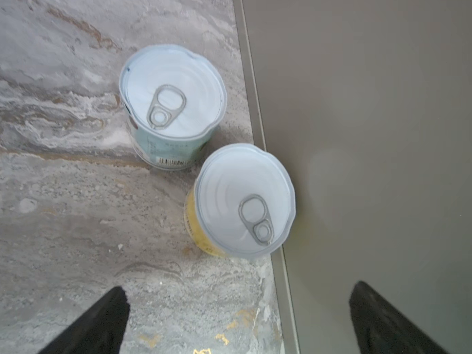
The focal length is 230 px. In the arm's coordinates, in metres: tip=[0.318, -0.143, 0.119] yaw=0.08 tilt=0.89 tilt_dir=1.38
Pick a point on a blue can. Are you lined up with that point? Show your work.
Blue can: pixel (171, 104)
Where the gripper would land if lowered vertically: (195, 282)
Offset right in the image ≈ -0.034 m
Offset up in the image ≈ 0.110 m
Image right, in the arm's axes = (cos(yaw), sin(yaw)) = (cos(0.08), sin(0.08)) = (0.997, 0.080)
Image up, in the arm's axes = (-sin(yaw), cos(yaw)) = (-0.080, 0.997)
Move = offset right × image right + offset up × image up = -0.034 × (0.997, 0.080) + 0.110 × (-0.080, 0.997) = (-0.043, 0.107) m
Target = tip + move = (0.318, -0.143) + (-0.043, 0.107) = (0.275, -0.036) m
Length of the move = √((-0.043)² + 0.107²) = 0.115 m
Lined up (within 0.02 m)? 0.115 ≥ 0.02, so no
